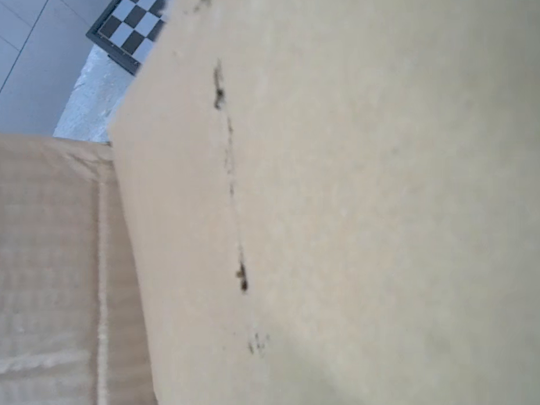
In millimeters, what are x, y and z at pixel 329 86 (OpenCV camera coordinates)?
(8, -14, 53)

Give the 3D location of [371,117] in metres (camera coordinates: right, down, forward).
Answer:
(0.013, -0.010, 0.048)

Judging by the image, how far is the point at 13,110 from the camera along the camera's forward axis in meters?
0.63

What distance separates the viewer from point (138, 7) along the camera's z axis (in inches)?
21.38

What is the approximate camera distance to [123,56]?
1.713 ft

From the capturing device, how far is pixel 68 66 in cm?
68.6

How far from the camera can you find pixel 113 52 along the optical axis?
53.4cm

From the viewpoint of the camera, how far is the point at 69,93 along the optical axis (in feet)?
2.00

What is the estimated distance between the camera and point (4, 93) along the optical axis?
622 millimetres

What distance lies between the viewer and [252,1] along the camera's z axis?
0.217 ft

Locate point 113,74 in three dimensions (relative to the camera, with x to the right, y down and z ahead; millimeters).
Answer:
(-208, -159, 582)

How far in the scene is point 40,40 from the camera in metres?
0.65
